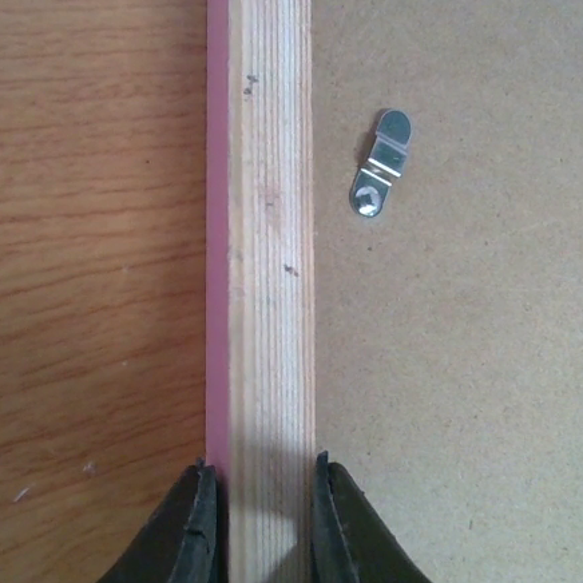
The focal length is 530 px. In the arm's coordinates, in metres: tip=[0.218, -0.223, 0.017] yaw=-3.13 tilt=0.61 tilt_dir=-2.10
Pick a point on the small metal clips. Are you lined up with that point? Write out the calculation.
Small metal clips: at (380, 161)
Going straight down, the gripper lands at: (262, 498)
Gap right in the image ≈ 0.026 m
Gap up in the image ≈ 0.066 m
Image right, in the arm's axes = (cos(yaw), sin(yaw)) = (cos(-3.13), sin(-3.13)) = (-1.000, -0.012)
Image up, in the arm's axes = (-sin(yaw), cos(yaw)) = (0.012, -1.000)
Move = gap right × image right + gap up × image up = 0.026 × (-1.000, -0.012) + 0.066 × (0.012, -1.000) = (-0.025, -0.066) m
Target = tip + move = (0.218, -0.223) + (-0.025, -0.066) = (0.193, -0.289) m
Length of the move = √((-0.025)² + (-0.066)²) = 0.071 m
Lined up (within 0.02 m)? 0.071 ≥ 0.02, so no
